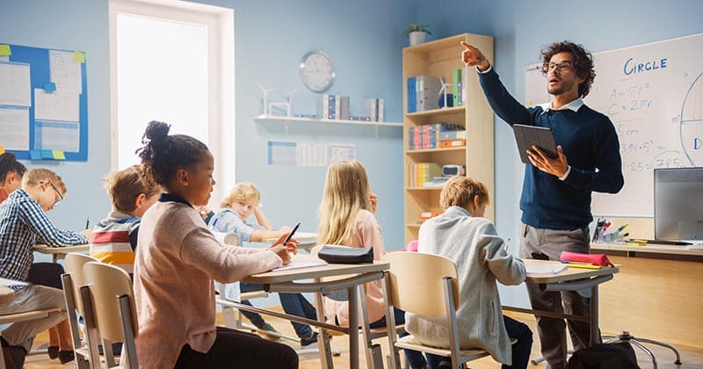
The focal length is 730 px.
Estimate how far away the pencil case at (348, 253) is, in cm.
256.2
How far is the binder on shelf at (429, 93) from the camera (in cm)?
655.9
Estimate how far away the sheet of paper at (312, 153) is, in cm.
634.0
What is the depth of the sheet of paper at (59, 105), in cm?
512.5
